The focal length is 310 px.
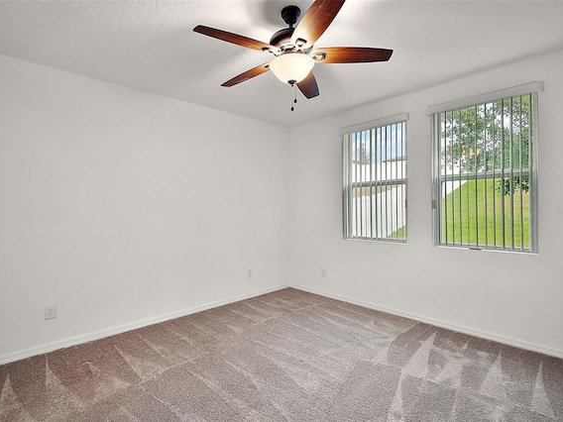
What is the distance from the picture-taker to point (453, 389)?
212 centimetres

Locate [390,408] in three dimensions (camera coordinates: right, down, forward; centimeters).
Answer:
(67, 123, 192)

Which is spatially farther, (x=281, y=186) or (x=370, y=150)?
(x=281, y=186)

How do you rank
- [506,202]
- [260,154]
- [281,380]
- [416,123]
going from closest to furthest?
[281,380] → [506,202] → [416,123] → [260,154]

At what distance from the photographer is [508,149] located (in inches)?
111

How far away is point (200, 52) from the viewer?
2.47 m

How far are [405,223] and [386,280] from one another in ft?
2.41

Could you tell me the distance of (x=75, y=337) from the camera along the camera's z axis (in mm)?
2805

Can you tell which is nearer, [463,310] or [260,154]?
[463,310]

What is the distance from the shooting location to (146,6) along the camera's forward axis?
1.92 m

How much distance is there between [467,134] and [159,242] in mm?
3419

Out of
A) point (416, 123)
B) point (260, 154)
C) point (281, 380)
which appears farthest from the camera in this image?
point (260, 154)

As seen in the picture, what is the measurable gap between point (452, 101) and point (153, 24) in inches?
111

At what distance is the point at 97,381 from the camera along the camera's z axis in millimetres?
2188

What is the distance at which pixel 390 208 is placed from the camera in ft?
12.2

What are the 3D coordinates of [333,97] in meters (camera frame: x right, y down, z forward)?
(0.60, -1.31, 3.55)

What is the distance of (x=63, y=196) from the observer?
2.77 meters

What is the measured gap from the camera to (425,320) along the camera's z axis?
11.0 ft

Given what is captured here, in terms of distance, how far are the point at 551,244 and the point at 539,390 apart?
1.20 metres

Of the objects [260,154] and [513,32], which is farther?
[260,154]

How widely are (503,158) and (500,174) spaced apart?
0.15 m

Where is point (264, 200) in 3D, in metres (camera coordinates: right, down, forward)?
(-0.26, -0.15, 4.53)

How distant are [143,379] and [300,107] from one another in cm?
330
